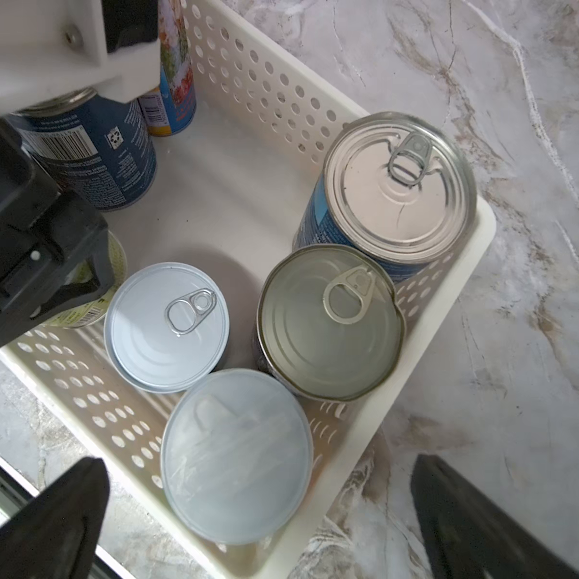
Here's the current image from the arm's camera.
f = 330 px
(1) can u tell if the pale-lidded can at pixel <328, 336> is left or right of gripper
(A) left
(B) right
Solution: (B)
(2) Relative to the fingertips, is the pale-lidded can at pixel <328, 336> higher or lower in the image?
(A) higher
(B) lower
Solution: (A)
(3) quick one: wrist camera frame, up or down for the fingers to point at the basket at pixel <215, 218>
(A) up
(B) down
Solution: (A)
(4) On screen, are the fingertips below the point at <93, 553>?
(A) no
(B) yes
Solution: (A)
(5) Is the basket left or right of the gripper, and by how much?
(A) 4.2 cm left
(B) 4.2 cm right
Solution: (A)
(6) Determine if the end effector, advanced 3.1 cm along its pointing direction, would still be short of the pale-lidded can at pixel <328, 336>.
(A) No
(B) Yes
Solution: (B)
